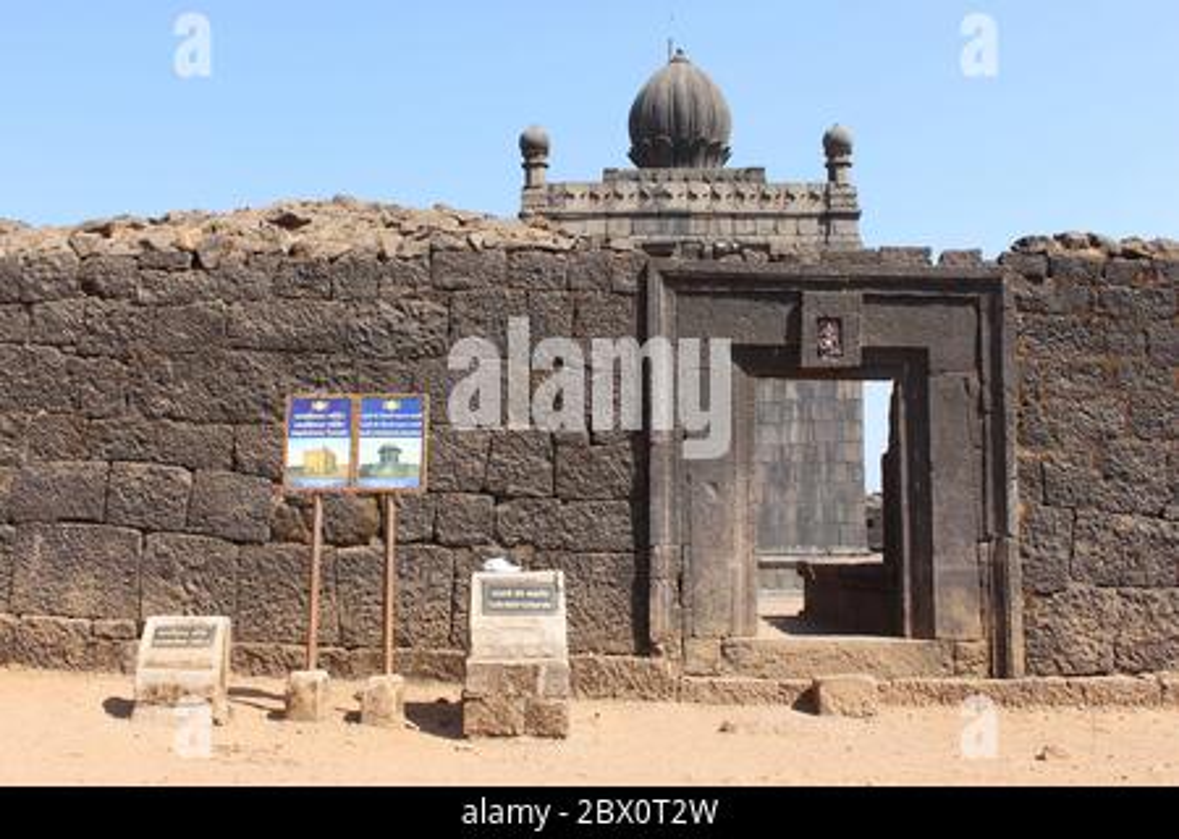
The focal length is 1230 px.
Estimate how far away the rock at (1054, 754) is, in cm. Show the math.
Edge pixels: (1034, 755), (1071, 755)
Physical size: about 19.7 cm
Apparent size = 1071 - 1034 = 37 px
Depth = focal length * physical size / apparent size = 1230 * 19.7 / 37 = 654.9 cm
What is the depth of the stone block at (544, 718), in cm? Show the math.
Edge pixels: (524, 718), (569, 718)
Physical size: about 24.5 cm
Apparent size = 569 - 524 = 45 px
Depth = focal length * physical size / apparent size = 1230 * 24.5 / 45 = 669.7 cm
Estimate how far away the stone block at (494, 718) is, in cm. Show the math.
Edge pixels: (462, 715), (525, 715)
Physical size: about 34.1 cm
Apparent size = 525 - 462 = 63 px
Depth = focal length * physical size / apparent size = 1230 * 34.1 / 63 = 665.8 cm
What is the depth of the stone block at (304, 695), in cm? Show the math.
Edge pixels: (307, 669), (307, 722)
Physical size: about 29.3 cm
Apparent size = 722 - 669 = 53 px
Depth = focal length * physical size / apparent size = 1230 * 29.3 / 53 = 680.0 cm
